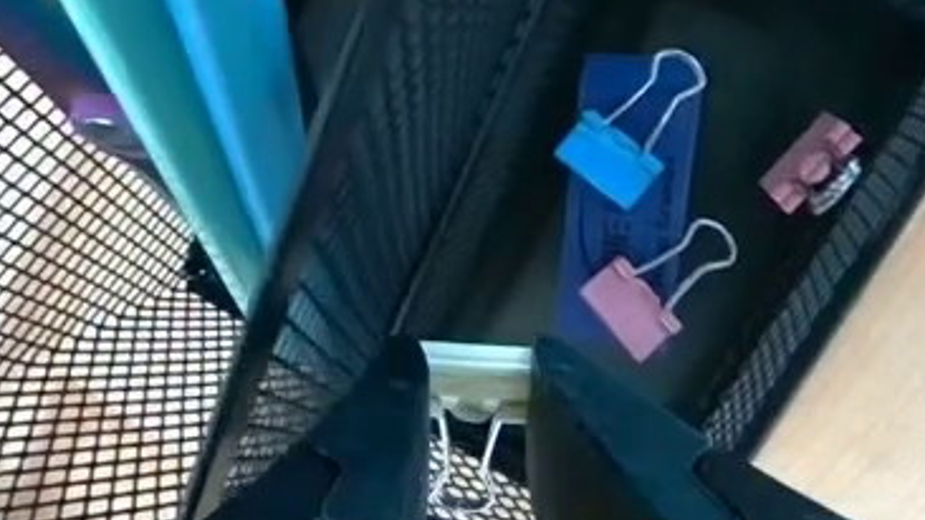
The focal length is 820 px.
Query: Pulling a string tight with the small pale binder clip near (635,314) as the anchor and the pink binder clip near (815,172) as the far end, which way does it stretch in the image, left or right?
Result: Right
Query: With pixel x growing to the right, is the x of the small pale binder clip near (635,314) minus the x of the pink binder clip near (815,172) positive or negative?
Result: Negative
